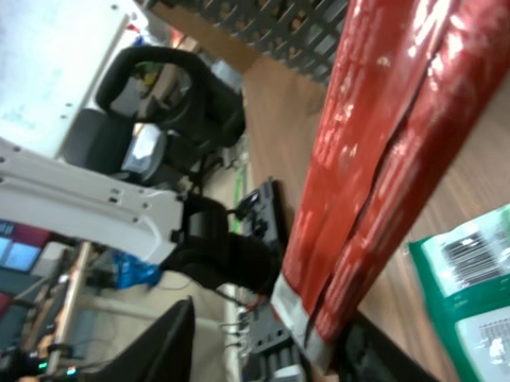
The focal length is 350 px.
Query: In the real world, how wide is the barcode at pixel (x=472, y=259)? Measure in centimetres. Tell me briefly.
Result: Width-wise, the barcode at pixel (x=472, y=259) comes in at 2.8 cm.
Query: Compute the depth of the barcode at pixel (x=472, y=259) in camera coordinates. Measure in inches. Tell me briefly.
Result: From the lens, the barcode at pixel (x=472, y=259) is about 10.4 in away.
